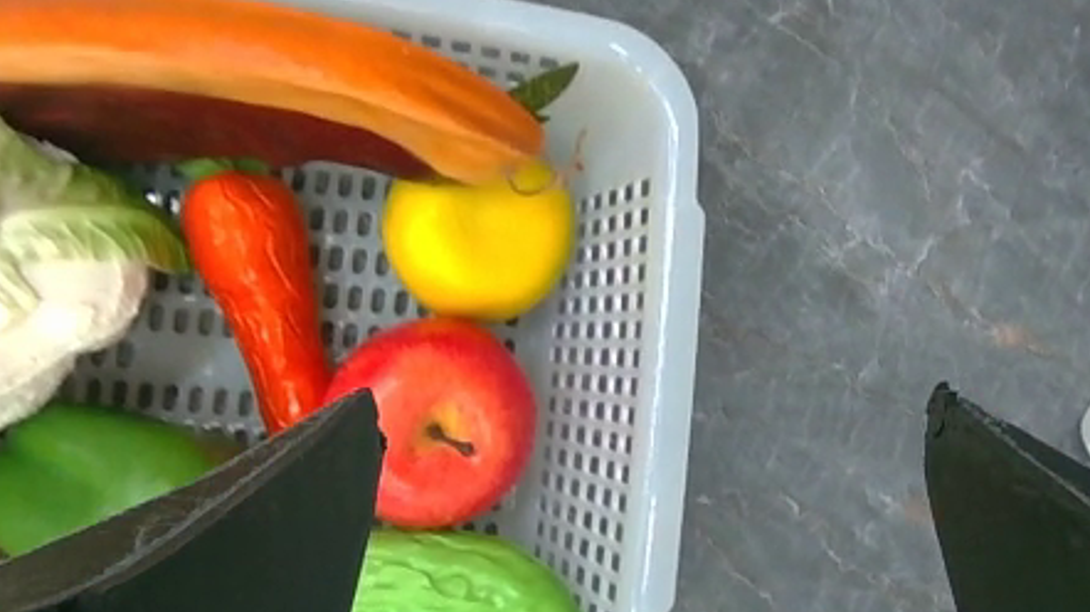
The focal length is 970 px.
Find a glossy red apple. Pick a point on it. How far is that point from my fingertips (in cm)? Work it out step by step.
Where the fingertips would meet: pixel (651, 425), depth ≈ 14.9 cm
Glossy red apple: pixel (457, 405), depth ≈ 34.5 cm
Forward = object depth - fingertip depth = 34.5 - 14.9 = 19.6 cm
Right of the fingertips ≈ -7.2 cm
Down from the fingertips ≈ 2.0 cm
Total distance = √(forward² + right² + down²) = √(19.6² + (-7.2)² + 2.0²) = 21.0 cm
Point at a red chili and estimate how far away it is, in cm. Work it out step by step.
Pixel: (242, 225)
Edge pixels: (218, 303), (310, 266)
Apparent size = √((310 - 218)² + (303 - 266)²) = 99 px
Actual size ≈ 3.6 cm
Depth = focal length × actual size / apparent size = 970 × 3.6 / 99 = 35.3 cm
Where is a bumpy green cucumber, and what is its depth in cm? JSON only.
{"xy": [440, 595], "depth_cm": 33.8}
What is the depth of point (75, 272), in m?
0.32
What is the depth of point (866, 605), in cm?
45.8
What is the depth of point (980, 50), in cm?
49.6
